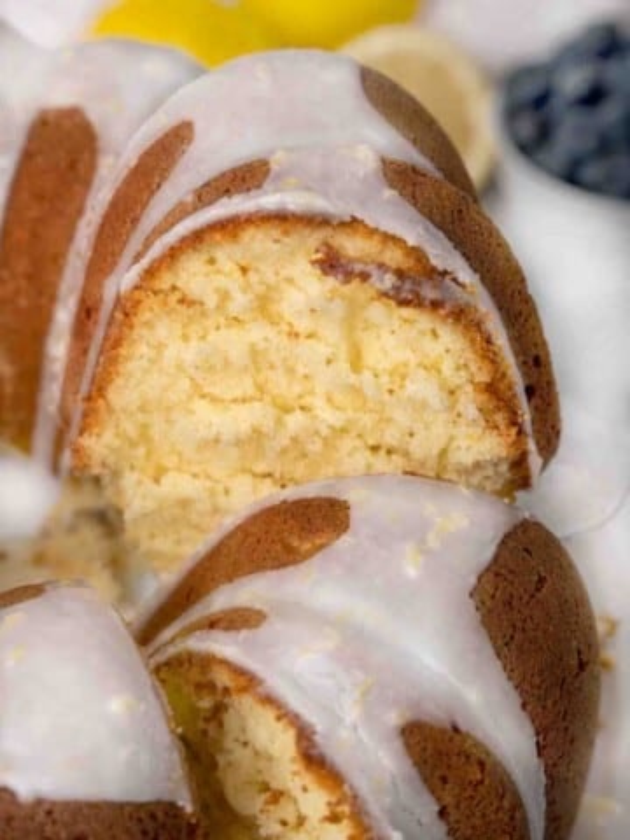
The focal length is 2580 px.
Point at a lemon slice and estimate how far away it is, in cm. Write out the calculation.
Location: (436, 86)
Edge pixels: (380, 27), (494, 158)
Size in the image = √((494 - 380)² + (158 - 27)²) = 174 px
True size ≈ 4.8 cm
Depth = focal length · true size / size in the image = 2580 · 4.8 / 174 = 71.2 cm
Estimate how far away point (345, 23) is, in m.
0.713
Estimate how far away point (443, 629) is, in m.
0.488
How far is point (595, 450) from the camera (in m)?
0.607
